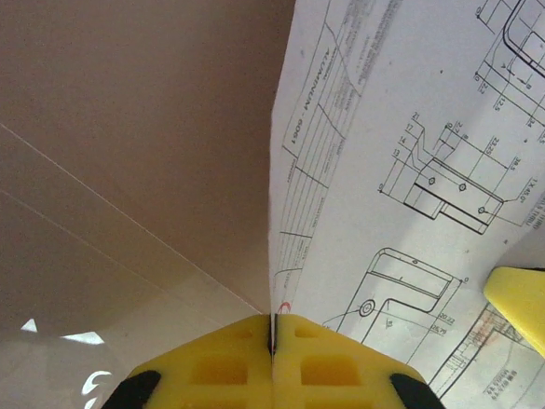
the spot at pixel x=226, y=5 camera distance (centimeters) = 8.1
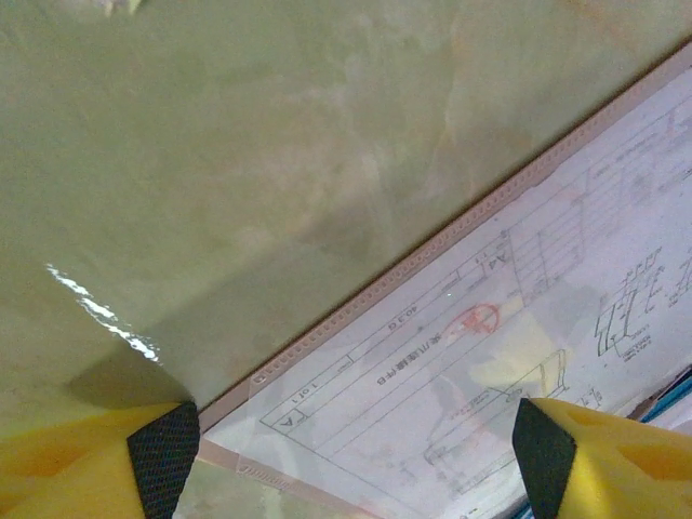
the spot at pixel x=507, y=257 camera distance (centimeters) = 11.5
